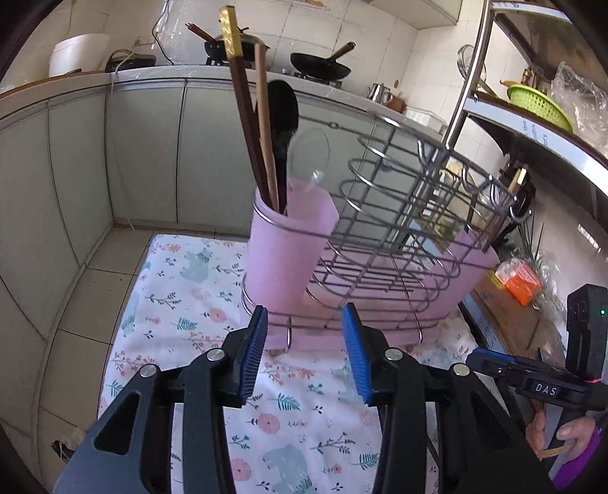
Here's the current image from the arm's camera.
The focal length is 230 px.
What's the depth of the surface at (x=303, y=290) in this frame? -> 8.2 inches.
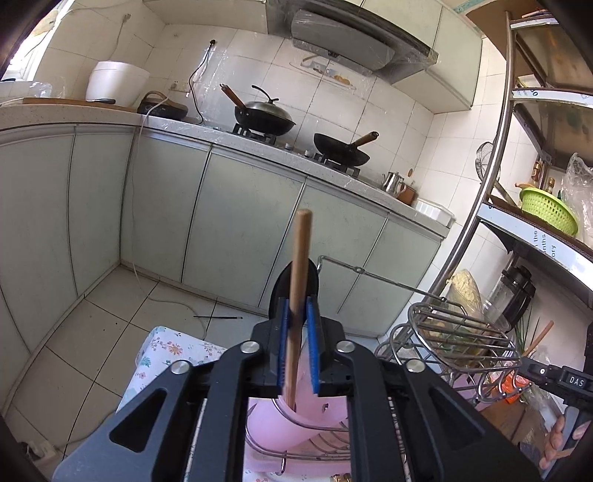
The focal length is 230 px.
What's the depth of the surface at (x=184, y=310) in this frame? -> 36.9 inches.
